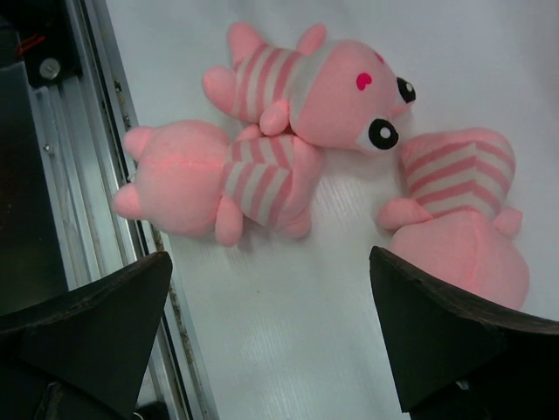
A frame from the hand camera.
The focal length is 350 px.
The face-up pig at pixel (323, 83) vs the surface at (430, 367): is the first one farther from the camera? yes
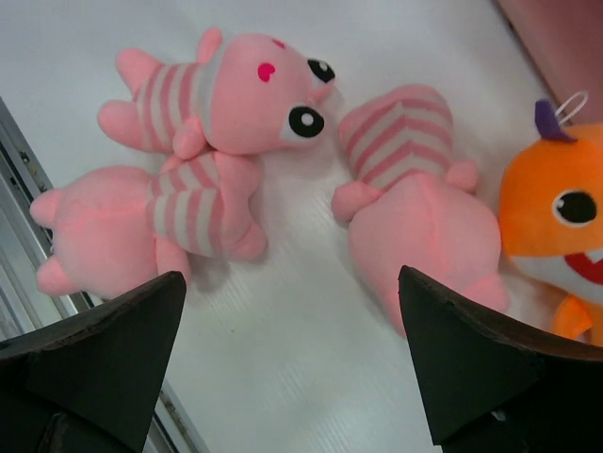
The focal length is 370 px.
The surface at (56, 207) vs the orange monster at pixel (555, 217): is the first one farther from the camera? yes
